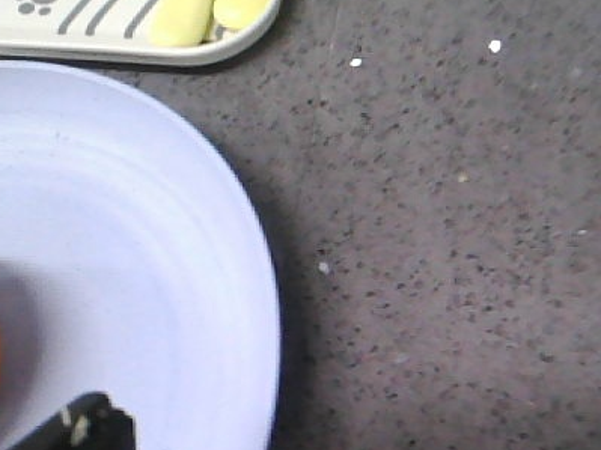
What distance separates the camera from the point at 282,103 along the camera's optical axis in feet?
0.918

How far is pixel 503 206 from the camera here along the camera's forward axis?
0.241m

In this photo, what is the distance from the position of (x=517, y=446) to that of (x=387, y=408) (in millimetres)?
38

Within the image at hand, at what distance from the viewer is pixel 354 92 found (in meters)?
0.277

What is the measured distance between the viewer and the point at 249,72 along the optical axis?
0.953 feet

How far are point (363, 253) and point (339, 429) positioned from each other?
0.189 feet

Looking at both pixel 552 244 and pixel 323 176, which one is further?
pixel 323 176

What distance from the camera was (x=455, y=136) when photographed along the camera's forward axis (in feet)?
0.848

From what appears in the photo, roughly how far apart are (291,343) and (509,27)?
0.147 m

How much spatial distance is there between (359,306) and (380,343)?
0.014 m

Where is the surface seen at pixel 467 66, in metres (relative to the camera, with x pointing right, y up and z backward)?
(0.062, 0.059, -0.273)

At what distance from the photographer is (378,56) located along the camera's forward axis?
28.3 cm

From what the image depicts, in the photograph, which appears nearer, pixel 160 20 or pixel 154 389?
pixel 154 389

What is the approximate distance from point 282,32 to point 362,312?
0.126m

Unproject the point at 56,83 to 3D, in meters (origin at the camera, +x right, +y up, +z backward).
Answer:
(-0.084, 0.049, -0.265)

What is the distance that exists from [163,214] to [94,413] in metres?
0.149

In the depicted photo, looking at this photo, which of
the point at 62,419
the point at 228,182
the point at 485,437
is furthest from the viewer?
the point at 228,182

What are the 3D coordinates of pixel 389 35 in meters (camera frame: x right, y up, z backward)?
(0.035, 0.074, -0.288)

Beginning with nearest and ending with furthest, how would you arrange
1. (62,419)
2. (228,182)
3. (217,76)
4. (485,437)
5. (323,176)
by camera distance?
(62,419), (485,437), (228,182), (323,176), (217,76)

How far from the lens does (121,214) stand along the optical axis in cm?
25.9

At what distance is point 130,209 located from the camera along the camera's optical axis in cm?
25.8

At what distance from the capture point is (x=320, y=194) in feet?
0.841

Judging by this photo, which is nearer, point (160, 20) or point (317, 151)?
point (317, 151)
